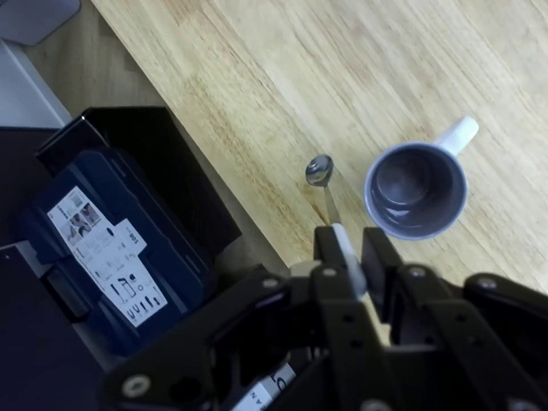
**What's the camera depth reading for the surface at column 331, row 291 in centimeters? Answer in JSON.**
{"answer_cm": 11.8}

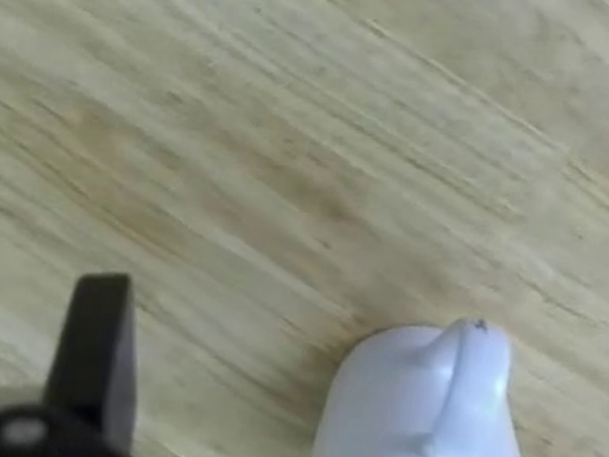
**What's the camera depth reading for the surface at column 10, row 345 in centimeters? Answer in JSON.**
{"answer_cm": 48.6}

